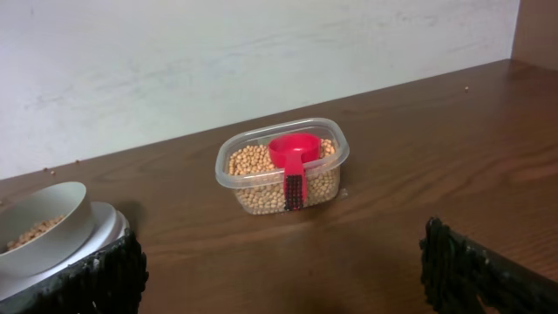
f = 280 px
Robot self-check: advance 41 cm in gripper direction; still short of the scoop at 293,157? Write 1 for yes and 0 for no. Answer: 0
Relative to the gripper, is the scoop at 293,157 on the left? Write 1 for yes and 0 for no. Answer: 0
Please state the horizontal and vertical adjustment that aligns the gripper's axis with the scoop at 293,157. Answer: 1.7 cm right, then 6.0 cm down
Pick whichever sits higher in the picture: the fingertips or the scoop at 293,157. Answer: the scoop at 293,157
